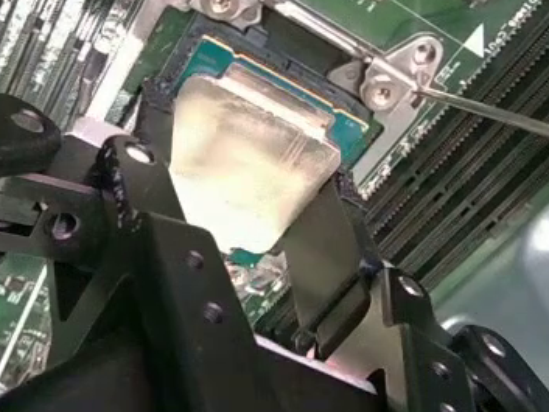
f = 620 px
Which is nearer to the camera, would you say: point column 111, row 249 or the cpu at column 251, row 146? point column 111, row 249
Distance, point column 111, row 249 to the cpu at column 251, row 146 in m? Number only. 0.057
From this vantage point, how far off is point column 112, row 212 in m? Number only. 0.099
